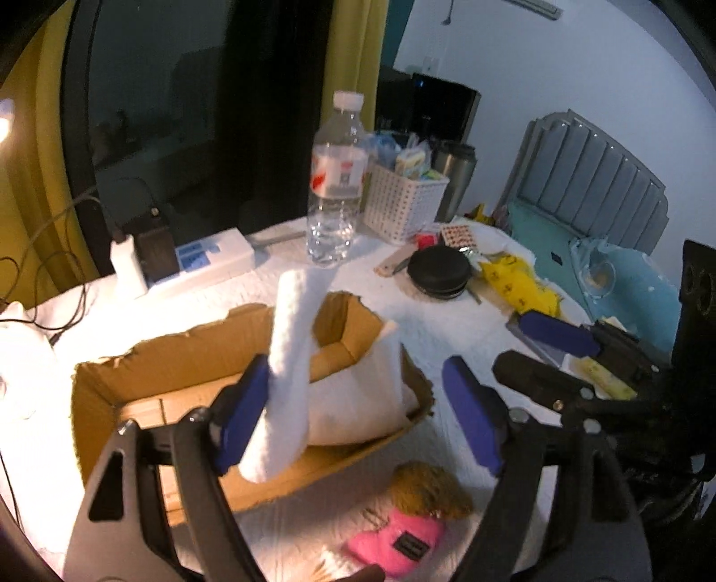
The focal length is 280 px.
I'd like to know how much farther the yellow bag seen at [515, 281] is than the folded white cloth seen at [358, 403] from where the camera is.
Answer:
about 0.168 m
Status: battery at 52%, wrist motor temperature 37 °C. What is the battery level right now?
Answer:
52%
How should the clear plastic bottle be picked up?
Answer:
Grip it gently around the middle and keep it upright
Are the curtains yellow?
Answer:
Yes, they are
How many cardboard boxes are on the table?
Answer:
One
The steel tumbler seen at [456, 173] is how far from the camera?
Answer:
about 0.440 m
